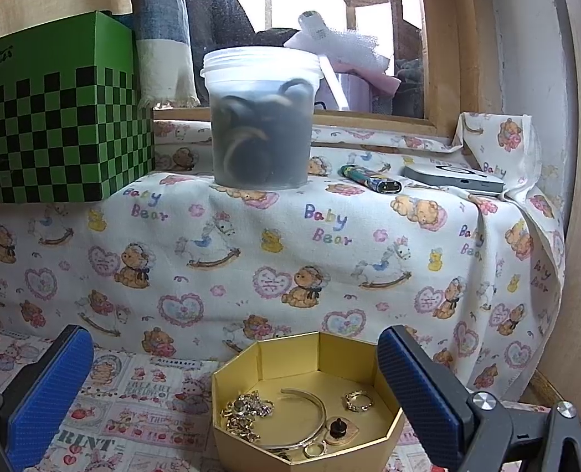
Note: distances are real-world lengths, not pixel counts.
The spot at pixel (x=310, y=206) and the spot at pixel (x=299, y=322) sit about 9.6cm from each other.
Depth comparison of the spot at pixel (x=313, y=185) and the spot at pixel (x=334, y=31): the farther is the spot at pixel (x=334, y=31).
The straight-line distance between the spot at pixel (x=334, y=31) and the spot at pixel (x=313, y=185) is 26.3cm.
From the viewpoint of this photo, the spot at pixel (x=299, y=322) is 26.9cm away.
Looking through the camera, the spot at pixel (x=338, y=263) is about 24.9cm away.
